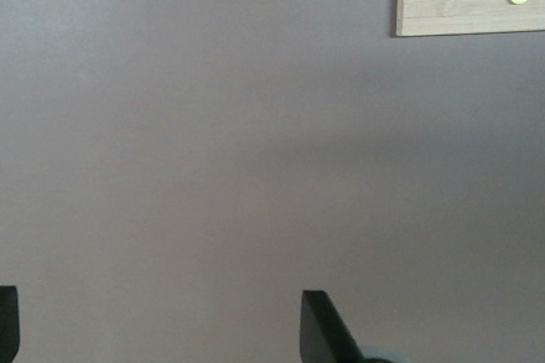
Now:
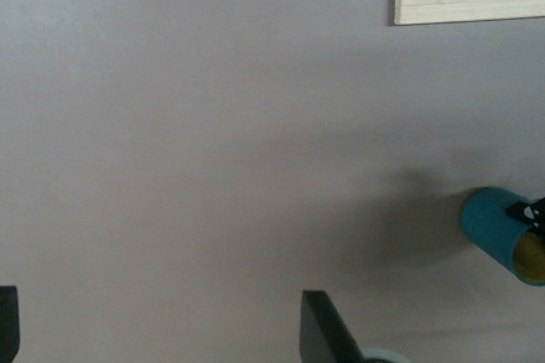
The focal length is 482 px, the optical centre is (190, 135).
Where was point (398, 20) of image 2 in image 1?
[400, 32]
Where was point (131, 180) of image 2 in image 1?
[138, 184]
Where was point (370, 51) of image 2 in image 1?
[373, 61]
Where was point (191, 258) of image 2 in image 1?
[194, 262]
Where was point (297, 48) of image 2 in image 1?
[302, 58]
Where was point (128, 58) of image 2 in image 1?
[136, 65]
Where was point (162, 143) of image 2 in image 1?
[169, 148]
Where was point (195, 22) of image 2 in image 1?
[202, 31]
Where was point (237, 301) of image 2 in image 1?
[239, 305]
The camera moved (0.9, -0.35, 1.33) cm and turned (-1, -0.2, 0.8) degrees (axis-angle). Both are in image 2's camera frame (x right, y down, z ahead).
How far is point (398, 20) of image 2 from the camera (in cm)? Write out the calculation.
Match in image 1: (400, 32)
Lens distortion: small
Without the rotation = (400, 32) rotated by (1, 0.2, -0.8) degrees = (401, 20)
Shift in x = 401 − 398 = 3 px, too small to triangulate
Estimated depth ≈ 53.7 cm
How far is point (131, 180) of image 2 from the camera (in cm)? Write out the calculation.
Match in image 1: (138, 184)
Lens distortion: small
Without the rotation = (138, 184) rotated by (1, 0.2, -0.8) degrees = (140, 176)
Shift in x = 140 − 131 = 9 px, too small to triangulate
Estimated depth ≈ 59.2 cm
